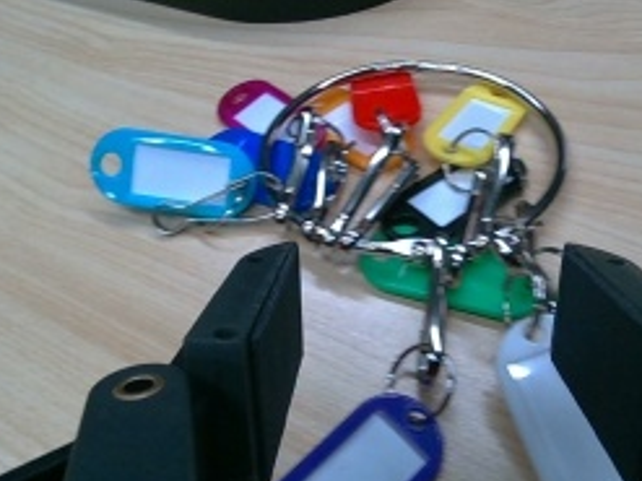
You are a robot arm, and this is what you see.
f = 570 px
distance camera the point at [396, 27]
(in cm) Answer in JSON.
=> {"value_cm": 22.1}
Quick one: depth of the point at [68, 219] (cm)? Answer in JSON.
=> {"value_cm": 17.9}
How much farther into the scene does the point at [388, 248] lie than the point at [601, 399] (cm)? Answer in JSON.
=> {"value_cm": 6.0}
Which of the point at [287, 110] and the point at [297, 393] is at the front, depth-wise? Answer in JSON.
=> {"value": "point at [297, 393]"}
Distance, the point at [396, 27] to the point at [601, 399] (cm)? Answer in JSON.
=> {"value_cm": 17.7}
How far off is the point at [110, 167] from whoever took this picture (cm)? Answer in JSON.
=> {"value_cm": 17.7}
